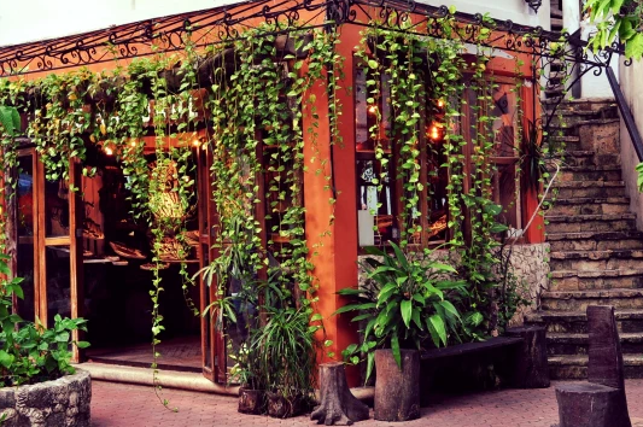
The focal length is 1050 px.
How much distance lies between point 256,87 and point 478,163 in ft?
7.44

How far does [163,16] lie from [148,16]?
215 millimetres

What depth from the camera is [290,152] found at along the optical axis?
8911 mm

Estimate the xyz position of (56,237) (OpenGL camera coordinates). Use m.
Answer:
(-2.77, -0.24, -11.04)

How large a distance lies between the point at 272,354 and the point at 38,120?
11.4ft

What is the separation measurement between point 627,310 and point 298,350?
3.69 meters

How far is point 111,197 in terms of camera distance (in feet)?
38.4

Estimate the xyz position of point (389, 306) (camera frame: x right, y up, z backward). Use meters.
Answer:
(0.53, -0.73, -8.28)

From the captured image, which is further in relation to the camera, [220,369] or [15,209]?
[15,209]

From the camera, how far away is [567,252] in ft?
36.7

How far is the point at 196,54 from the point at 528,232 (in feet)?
13.6

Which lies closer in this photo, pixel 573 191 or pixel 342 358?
pixel 342 358

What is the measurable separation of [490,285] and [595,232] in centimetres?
235

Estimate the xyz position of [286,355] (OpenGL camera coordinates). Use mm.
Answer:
(-276, -1119, -8347)

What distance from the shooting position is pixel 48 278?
11133mm

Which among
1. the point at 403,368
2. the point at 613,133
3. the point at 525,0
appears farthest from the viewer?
the point at 613,133

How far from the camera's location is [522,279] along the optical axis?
10.3 m

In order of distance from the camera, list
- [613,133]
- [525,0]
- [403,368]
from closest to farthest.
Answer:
[403,368], [525,0], [613,133]

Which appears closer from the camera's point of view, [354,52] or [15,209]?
[354,52]

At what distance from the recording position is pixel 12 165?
1054 cm

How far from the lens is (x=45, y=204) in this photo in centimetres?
1112

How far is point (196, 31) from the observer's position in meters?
9.43

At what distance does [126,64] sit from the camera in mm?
9867
